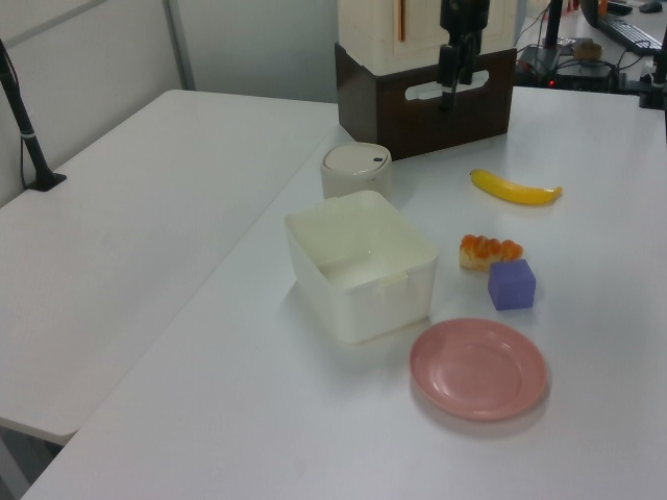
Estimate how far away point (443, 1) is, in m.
0.97
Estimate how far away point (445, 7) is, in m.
0.97
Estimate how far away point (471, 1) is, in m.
0.97
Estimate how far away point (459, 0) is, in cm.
97.7
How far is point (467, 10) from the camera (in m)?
0.96
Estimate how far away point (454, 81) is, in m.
1.01
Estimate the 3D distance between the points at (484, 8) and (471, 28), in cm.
3.3
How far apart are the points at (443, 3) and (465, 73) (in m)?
0.15
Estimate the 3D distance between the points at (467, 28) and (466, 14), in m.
0.02
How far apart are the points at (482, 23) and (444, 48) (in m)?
0.07
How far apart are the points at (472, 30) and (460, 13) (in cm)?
3.4
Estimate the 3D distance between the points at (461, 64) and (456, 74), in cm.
1.7
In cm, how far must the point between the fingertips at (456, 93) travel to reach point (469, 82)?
4.4
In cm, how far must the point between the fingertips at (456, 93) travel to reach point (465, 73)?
4.7
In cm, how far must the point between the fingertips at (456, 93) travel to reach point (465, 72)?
4.8
